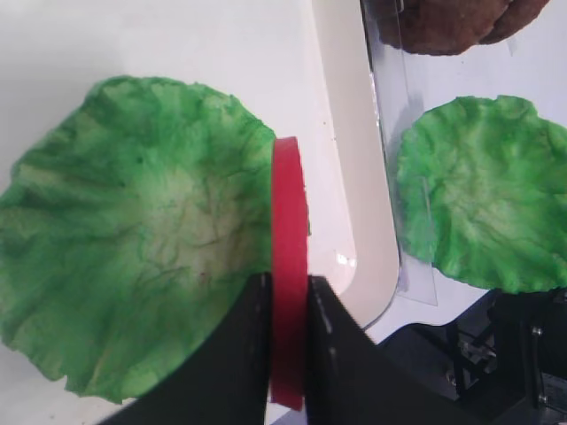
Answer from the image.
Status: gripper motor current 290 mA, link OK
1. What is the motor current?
290 mA
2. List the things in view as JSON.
["green leaf-like pieces", "thin red object", "white tray", "brown rounded objects", "black gripper"]
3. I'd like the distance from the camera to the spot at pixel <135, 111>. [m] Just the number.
0.147
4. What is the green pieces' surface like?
wrinkled, with mottled green shading
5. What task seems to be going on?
The gripper seems to be moving a thin red piece over a white tray, perhaps to assemble a toy sandwich.
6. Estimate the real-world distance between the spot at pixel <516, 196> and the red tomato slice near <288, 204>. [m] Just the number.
0.180
